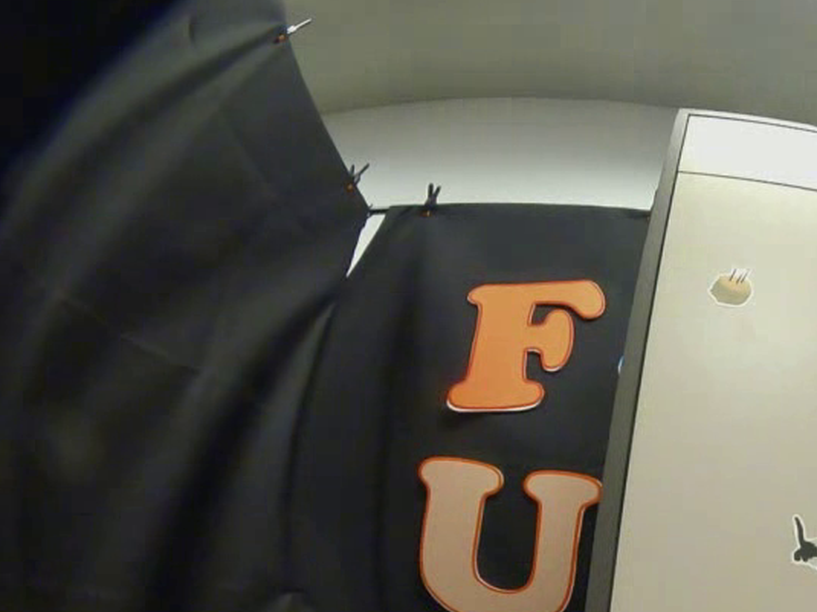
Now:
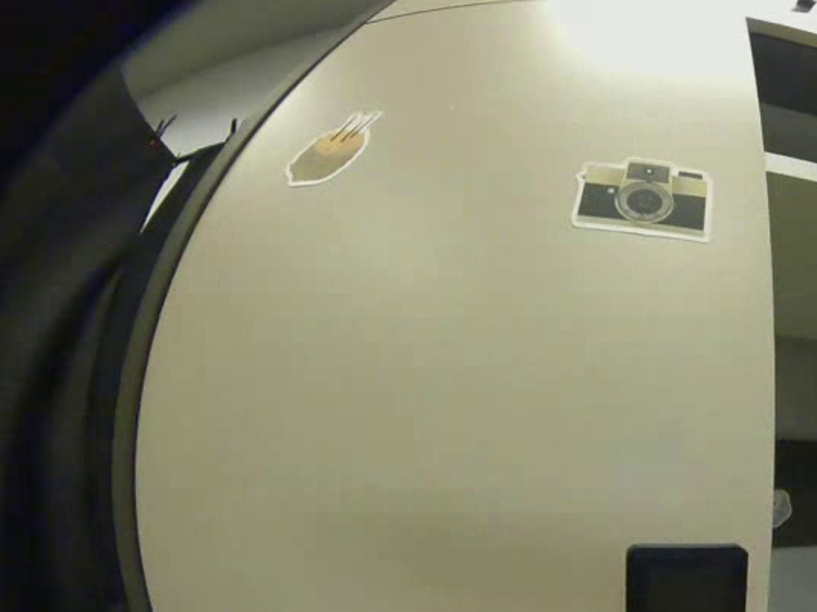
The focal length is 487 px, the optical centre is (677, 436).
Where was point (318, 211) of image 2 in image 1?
[743, 325]
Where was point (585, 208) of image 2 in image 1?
out of view
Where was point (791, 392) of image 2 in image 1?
out of view
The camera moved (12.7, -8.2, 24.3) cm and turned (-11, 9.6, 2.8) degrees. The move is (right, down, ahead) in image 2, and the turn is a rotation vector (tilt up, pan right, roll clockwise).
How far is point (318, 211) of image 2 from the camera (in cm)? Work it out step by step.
In image 1: (743, 325)
Lens distortion: too large to triangulate
Depth ≈ 13.5 cm
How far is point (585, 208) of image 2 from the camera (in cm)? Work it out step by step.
In image 1: out of view, so can't triangulate
Depth ≈ 16.0 cm
